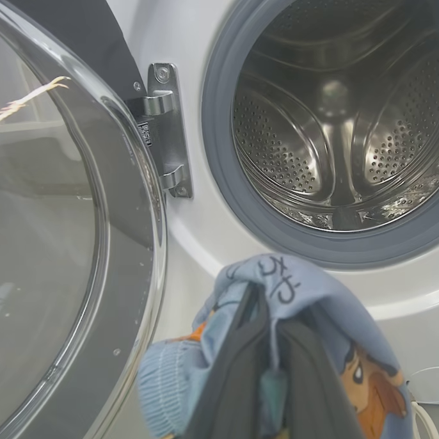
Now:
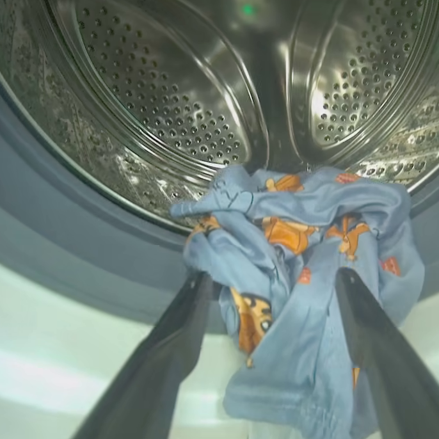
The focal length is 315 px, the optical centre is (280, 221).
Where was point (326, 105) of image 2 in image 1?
[375, 157]
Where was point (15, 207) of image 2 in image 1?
[247, 198]
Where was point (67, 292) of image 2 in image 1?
[258, 234]
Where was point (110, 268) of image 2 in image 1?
[274, 227]
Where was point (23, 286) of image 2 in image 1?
[243, 230]
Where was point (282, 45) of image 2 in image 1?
[349, 121]
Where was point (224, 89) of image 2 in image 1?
[310, 144]
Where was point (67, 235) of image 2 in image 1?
[259, 212]
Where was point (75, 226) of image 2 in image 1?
[260, 209]
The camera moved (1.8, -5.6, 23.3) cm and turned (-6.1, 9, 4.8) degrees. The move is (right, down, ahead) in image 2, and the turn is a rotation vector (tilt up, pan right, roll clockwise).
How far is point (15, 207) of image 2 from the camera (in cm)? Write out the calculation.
In image 1: (247, 198)
Lens distortion: too large to triangulate
Estimated depth ≈ 14.4 cm
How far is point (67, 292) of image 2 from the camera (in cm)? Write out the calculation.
In image 1: (258, 234)
Lens distortion: small
With the camera's turn undone = (258, 234) rotated by (6.1, -9, -4.8) degrees = (207, 204)
Parallax in x = 207 - 67 = 140 px
Pixels from centre = 207 - 280 = -73 px
Depth = (focal length × move right - pixels from centre × move ahead) / parallax = (315 × 1.8 - (-73) × 23.3) / 140 = (567 - (-1700.9)) / 140 = 2267.9 / 140 = 16.2 cm
